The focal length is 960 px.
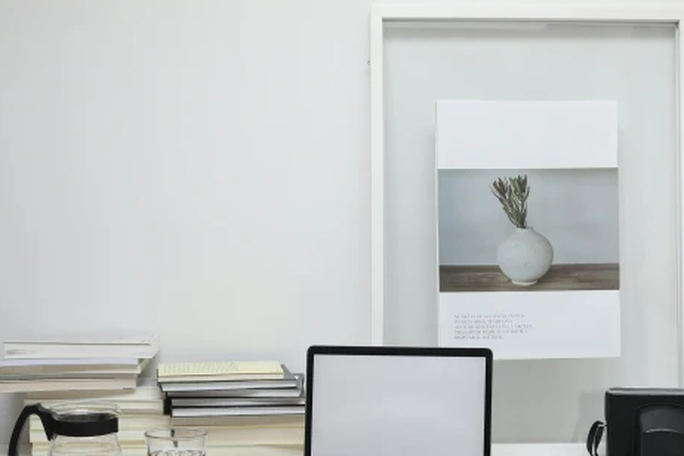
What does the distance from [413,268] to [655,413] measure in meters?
0.56

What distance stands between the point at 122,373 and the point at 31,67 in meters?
0.68

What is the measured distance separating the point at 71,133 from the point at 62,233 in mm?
209

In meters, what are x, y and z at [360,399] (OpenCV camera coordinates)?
(0.03, 0.32, 1.76)

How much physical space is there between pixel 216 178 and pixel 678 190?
983mm

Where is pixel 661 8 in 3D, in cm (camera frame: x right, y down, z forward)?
(68, -47, 202)

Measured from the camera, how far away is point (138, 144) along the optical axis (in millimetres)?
2025

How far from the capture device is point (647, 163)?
79.8 inches

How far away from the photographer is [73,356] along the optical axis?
6.15 ft

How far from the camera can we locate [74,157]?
2021 mm

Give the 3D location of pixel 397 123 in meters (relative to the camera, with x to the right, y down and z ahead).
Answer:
(0.12, -0.22, 2.02)

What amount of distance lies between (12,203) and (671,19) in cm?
145

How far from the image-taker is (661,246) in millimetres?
2025

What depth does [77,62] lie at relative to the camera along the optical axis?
6.63 feet

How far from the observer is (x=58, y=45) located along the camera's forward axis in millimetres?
2017

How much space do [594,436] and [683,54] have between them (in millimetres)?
828

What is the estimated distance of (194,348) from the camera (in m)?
2.03

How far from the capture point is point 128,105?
2.02 metres
